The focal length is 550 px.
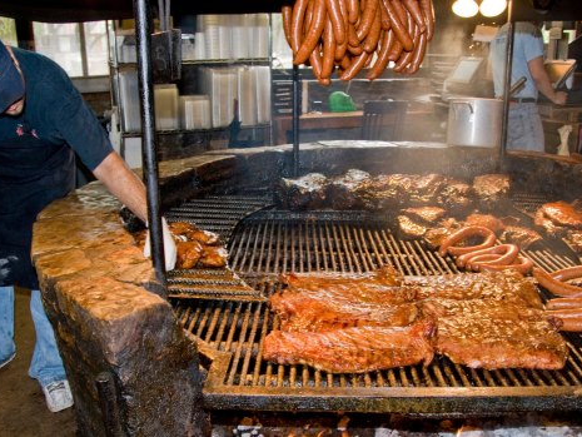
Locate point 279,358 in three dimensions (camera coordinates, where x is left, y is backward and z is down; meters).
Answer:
(0.06, -2.88, 0.74)

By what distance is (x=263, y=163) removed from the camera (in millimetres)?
6511

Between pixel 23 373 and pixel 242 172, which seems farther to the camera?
pixel 242 172

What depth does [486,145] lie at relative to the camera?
252 inches

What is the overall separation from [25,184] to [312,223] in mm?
2576

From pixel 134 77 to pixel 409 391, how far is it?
23.0 ft

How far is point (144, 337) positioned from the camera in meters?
2.40

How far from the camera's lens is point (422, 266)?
14.2 feet

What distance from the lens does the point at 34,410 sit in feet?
14.7

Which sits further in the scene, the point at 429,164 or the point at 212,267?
the point at 429,164

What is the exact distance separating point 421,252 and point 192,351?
2605 mm

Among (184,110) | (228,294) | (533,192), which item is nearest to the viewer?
(228,294)

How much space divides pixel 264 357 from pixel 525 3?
4.38m

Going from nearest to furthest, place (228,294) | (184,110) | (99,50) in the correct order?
(228,294)
(184,110)
(99,50)

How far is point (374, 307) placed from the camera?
342cm

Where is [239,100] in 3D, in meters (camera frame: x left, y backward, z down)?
(0.85, -9.14, -1.96)

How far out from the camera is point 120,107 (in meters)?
8.33

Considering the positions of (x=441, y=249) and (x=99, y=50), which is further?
(x=99, y=50)

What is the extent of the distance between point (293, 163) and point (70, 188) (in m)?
2.70

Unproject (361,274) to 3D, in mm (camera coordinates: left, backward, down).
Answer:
(-497, -3883, 399)

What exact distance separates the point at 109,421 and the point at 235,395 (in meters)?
0.57

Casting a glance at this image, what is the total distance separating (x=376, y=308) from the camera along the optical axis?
3407mm

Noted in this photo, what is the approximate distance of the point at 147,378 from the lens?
2.47 m
